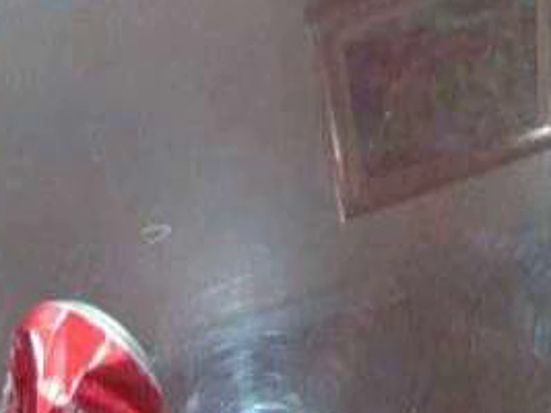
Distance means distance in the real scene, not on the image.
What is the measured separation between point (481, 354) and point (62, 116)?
0.273 meters

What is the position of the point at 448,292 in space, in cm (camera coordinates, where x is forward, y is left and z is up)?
(26.0, -6.1, -2.3)

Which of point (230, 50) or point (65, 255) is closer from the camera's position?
point (65, 255)

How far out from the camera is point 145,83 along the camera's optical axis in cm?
40.4

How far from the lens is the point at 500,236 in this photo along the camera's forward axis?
271mm

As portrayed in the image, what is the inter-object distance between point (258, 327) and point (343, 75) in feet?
0.435

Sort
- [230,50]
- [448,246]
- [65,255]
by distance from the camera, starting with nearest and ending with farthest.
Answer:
[448,246]
[65,255]
[230,50]

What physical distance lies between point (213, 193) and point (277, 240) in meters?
0.046

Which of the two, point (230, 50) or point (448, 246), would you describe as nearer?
point (448, 246)

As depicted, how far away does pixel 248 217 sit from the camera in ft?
1.010

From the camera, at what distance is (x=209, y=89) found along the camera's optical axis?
1.255 ft

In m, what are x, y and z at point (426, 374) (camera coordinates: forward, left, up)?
(0.240, -0.049, -0.043)

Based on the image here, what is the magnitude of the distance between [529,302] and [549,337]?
14 millimetres

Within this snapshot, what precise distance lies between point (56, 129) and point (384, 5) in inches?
7.82

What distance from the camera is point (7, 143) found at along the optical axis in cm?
40.3

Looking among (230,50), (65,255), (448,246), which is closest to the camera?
(448,246)

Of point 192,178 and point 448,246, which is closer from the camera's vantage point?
point 448,246

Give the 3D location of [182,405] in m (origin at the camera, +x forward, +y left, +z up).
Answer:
(0.250, 0.036, -0.056)

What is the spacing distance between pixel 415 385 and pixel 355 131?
0.116 m

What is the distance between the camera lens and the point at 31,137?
0.401 m

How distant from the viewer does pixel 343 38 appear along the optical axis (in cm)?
38.2

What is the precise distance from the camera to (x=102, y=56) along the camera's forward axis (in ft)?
1.451

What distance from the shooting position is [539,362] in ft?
0.770
